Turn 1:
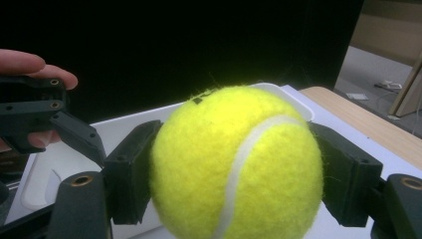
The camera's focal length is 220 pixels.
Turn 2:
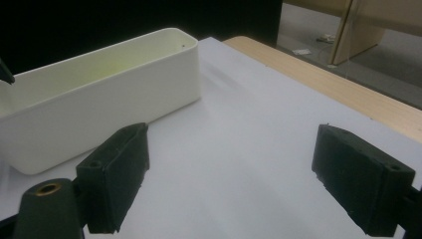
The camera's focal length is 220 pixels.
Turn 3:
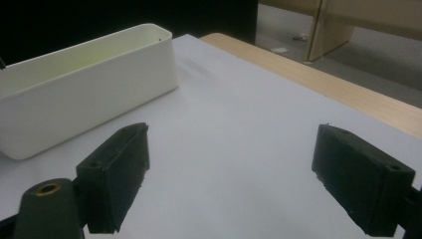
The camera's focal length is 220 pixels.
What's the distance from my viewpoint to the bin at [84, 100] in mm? Seen from the camera, the bin at [84, 100] lies at a depth of 297 millimeters.
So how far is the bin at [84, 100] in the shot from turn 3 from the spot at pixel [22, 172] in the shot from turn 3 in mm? The segment joining the bin at [84, 100] in the shot from turn 3 and the spot at pixel [22, 172] in the shot from turn 3 has a length of 121 millimeters.
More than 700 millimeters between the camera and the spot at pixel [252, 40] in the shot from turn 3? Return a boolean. True
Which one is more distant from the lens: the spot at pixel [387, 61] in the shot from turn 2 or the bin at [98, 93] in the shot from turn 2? Of the spot at pixel [387, 61] in the shot from turn 2 and the bin at [98, 93] in the shot from turn 2, the one sitting further away is the spot at pixel [387, 61] in the shot from turn 2.
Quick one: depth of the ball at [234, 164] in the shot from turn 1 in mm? The z-distance from the camera to the ball at [234, 164] in the shot from turn 1 is 62 millimeters.
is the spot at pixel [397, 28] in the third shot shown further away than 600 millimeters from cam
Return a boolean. True
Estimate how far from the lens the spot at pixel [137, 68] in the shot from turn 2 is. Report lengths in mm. The spot at pixel [137, 68] in the shot from turn 2 is at a depth of 266 millimeters.
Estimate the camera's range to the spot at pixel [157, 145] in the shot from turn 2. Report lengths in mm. The spot at pixel [157, 145] in the shot from turn 2 sits 296 millimeters from the camera.
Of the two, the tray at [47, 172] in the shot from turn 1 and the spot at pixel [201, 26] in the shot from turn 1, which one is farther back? Of the tray at [47, 172] in the shot from turn 1 and the spot at pixel [201, 26] in the shot from turn 1, the more distant from the viewpoint is the spot at pixel [201, 26] in the shot from turn 1.
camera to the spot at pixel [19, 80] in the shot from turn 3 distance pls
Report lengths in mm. In camera coordinates, the spot at pixel [19, 80] in the shot from turn 3 has a depth of 311 millimeters.
